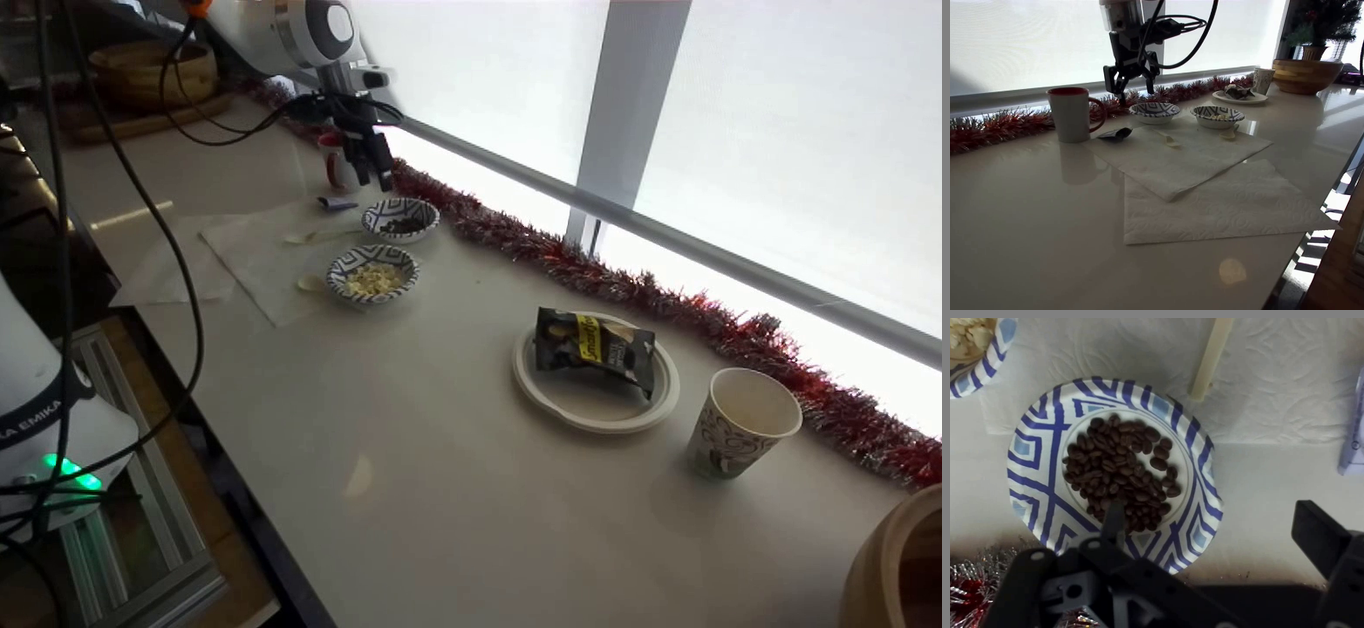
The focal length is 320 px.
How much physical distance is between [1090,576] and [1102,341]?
15.9cm

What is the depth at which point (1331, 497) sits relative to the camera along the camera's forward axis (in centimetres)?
21.9

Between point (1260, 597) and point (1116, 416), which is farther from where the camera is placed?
point (1116, 416)

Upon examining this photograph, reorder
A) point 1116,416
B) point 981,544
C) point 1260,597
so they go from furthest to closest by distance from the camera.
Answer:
point 981,544 > point 1116,416 > point 1260,597

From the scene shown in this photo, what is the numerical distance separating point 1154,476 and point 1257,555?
0.10m

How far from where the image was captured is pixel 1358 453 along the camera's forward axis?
0.20 metres

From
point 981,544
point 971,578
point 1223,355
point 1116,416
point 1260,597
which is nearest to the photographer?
point 1260,597

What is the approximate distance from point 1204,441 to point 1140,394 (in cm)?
4.7

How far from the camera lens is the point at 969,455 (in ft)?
0.89

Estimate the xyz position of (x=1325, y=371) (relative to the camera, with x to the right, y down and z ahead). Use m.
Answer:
(0.099, -0.060, 0.189)

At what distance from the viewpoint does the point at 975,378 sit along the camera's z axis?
0.20 metres

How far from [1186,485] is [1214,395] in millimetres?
70

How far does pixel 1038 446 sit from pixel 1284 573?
0.696 ft

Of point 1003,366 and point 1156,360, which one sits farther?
point 1003,366

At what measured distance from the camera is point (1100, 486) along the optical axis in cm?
24.8

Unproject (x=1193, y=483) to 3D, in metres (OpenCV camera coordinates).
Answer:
(0.027, 0.008, 0.231)

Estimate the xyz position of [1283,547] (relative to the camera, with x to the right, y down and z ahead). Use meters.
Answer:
(0.096, 0.057, 0.242)

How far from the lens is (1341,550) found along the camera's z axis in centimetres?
12.4

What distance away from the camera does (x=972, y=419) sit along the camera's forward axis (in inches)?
10.05

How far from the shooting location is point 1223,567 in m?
0.26

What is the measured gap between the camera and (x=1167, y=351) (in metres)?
0.20

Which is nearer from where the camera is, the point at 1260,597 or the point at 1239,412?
the point at 1260,597

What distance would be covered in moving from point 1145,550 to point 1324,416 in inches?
6.36
